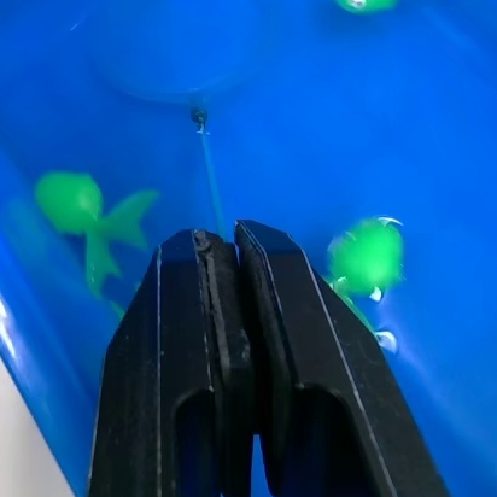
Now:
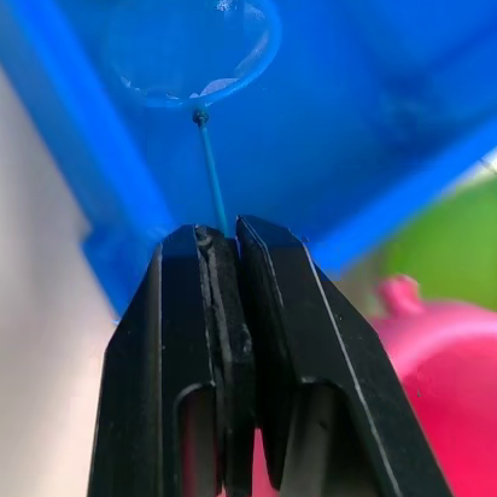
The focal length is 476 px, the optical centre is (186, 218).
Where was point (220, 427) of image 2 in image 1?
on the gripper
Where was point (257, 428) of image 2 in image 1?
on the gripper
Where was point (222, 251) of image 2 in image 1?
on the gripper
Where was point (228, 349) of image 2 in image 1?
on the gripper
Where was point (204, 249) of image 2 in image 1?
on the gripper
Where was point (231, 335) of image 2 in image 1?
on the gripper
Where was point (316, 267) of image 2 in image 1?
on the gripper
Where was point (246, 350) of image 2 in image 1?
on the gripper
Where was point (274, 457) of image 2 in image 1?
on the gripper
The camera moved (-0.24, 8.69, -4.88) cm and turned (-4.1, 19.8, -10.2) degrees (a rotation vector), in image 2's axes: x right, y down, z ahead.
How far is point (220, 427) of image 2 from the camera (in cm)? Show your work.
Match in image 1: it moves with the camera, so can't triangulate
Estimated depth: about 6.0 cm
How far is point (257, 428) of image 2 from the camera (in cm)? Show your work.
Match in image 1: it moves with the camera, so can't triangulate
Estimated depth: about 6.7 cm
